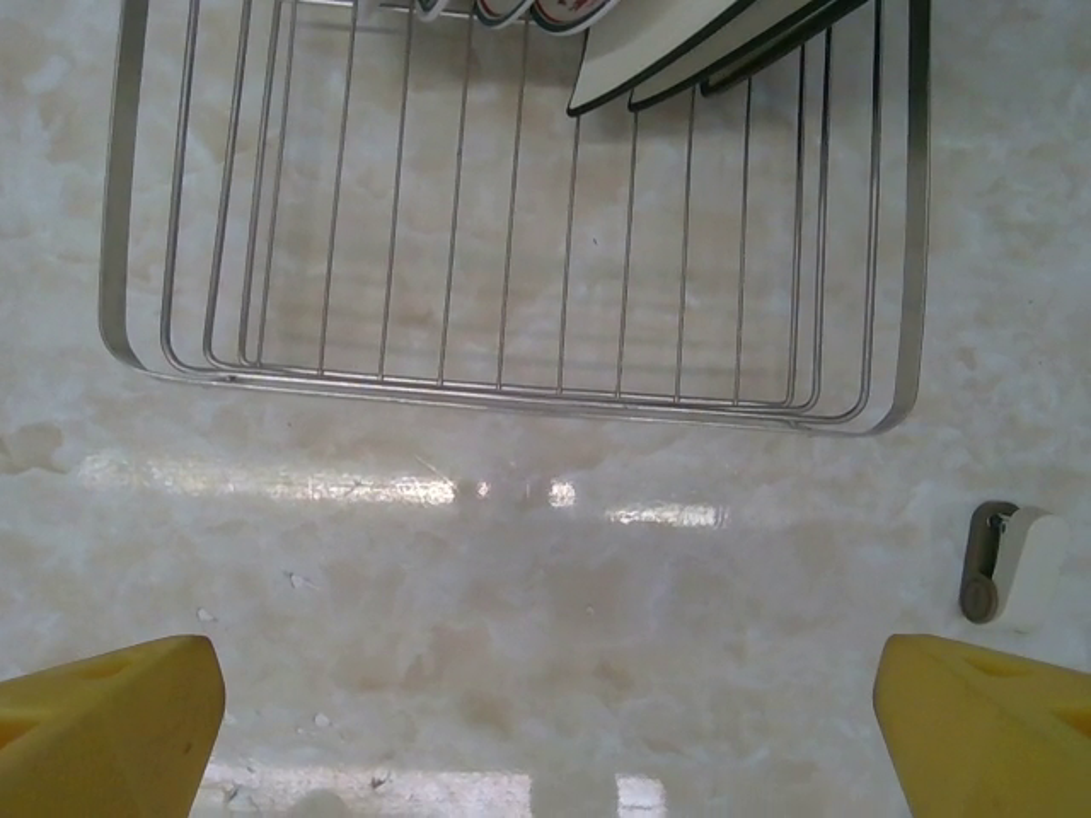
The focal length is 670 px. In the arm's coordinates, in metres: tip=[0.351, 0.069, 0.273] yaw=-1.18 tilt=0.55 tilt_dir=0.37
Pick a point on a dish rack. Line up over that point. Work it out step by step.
Dish rack: at (365, 208)
Spot straight below the gripper: (540, 530)
Offset right in the picture: about -0.094 m
Offset up in the picture: about 0.174 m
Picture right, in the arm's axes = (cos(yaw), sin(yaw)) = (cos(-1.18), sin(-1.18)) = (0.381, -0.925)
Picture up, in the arm's axes = (-sin(yaw), cos(yaw)) = (0.925, 0.381)
Move = offset right * picture right + offset up * picture up = -0.094 * (0.381, -0.925) + 0.174 * (0.925, 0.381) = (0.125, 0.153) m
New position = tip + move = (0.351, 0.069) + (0.125, 0.153) = (0.476, 0.222) m
Length of the move = sqrt(0.125^2 + 0.153^2) = 0.198 m
Lined up before the move (within 0.02 m)? 0.198 >= 0.02, so no
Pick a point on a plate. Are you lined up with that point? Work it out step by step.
Plate: at (771, 26)
Spot straight below the gripper: (540, 530)
Offset right in the picture: about 0.092 m
Offset up in the picture: about 0.202 m
Picture right, in the arm's axes = (cos(yaw), sin(yaw)) = (cos(-1.18), sin(-1.18)) = (0.381, -0.925)
Picture up, in the arm's axes = (-sin(yaw), cos(yaw)) = (0.925, 0.381)
Move = offset right * picture right + offset up * picture up = 0.092 * (0.381, -0.925) + 0.202 * (0.925, 0.381) = (0.222, -0.008) m
New position = tip + move = (0.351, 0.069) + (0.222, -0.008) = (0.573, 0.061) m
Length of the move = sqrt(0.222^2 + (-0.008)^2) = 0.222 m
Lined up (within 0.02 m)? 0.222 >= 0.02, so no
